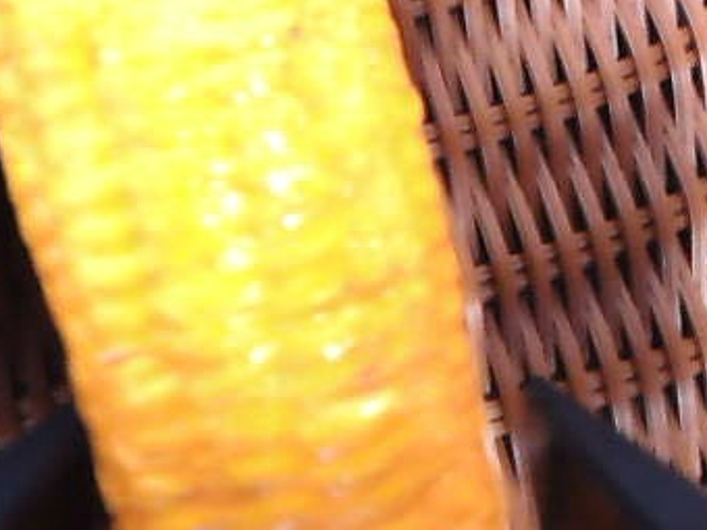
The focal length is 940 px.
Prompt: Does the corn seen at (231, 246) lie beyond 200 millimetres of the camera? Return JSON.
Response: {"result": false}

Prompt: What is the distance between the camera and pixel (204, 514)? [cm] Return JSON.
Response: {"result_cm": 9.9}

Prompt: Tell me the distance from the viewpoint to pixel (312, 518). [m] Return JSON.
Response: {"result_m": 0.099}

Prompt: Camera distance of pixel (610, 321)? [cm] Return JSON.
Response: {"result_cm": 15.0}

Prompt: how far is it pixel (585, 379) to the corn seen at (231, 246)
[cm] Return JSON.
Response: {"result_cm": 7.6}

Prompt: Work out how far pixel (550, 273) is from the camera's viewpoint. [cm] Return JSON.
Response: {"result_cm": 14.8}

